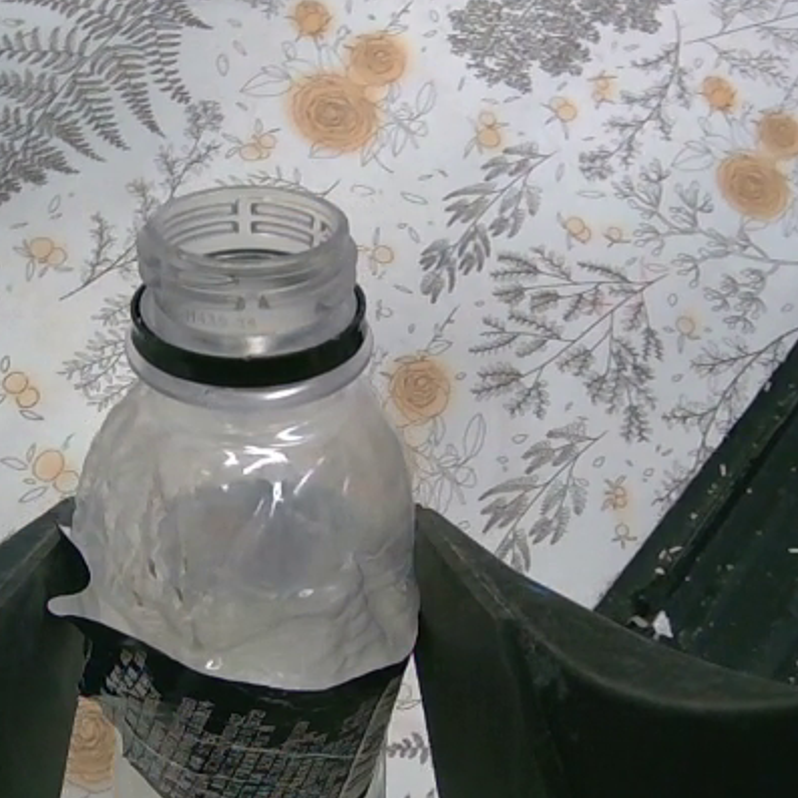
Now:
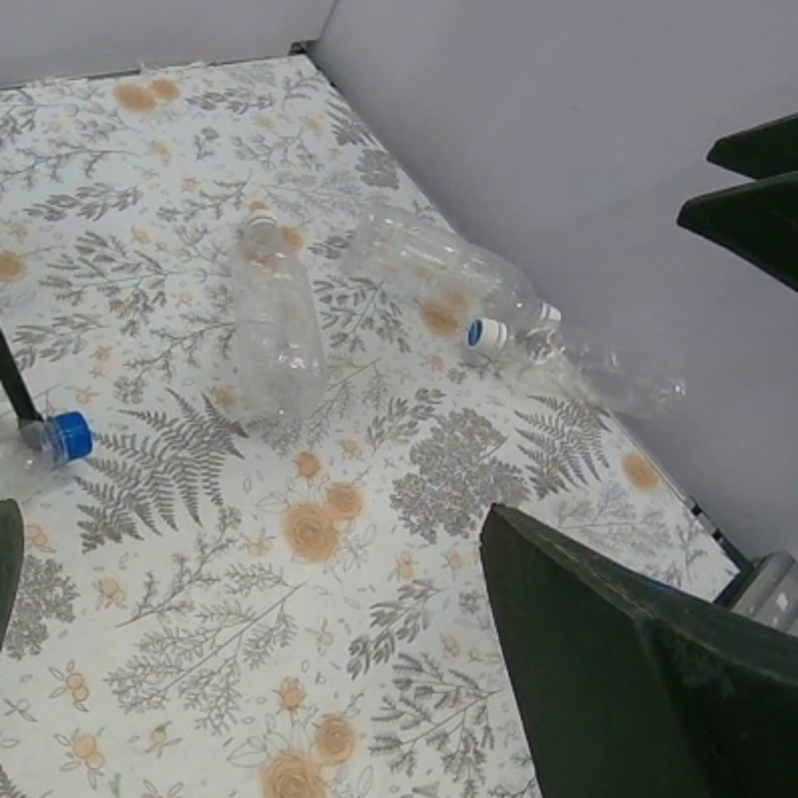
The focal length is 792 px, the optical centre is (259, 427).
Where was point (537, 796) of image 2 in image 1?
[738, 410]
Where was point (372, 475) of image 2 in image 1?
[416, 13]
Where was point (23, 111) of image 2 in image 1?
out of view
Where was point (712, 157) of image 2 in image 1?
out of view
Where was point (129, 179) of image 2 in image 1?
out of view
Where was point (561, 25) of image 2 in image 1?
out of view
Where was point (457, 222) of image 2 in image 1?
out of view
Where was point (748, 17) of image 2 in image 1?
out of view
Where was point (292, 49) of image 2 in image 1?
out of view
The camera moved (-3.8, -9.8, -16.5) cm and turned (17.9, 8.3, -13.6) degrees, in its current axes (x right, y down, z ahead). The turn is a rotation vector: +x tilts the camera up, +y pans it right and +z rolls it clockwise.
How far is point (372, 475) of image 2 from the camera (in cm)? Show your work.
In image 1: (416, 13)
Lens distortion: small
Corrected for the turn = (416, 13) rotated by (-17.9, -8.3, 13.6) degrees = (345, 324)
Disparity in y = 324 - 475 = -151 px
Pixels from centre = 324 - 427 = -103 px
Depth = (focal length * move down - pixels from centre * move ahead) / disparity = (792 * (-9.8) - (-103) * (-16.5)) / (-151) = (-7761.6 - 1699.5) / (-151) = -9461.1 / (-151) = 62.7 cm
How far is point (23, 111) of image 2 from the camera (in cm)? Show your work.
In image 1: out of view, so can't triangulate
Depth by eye ~ 67.7 cm
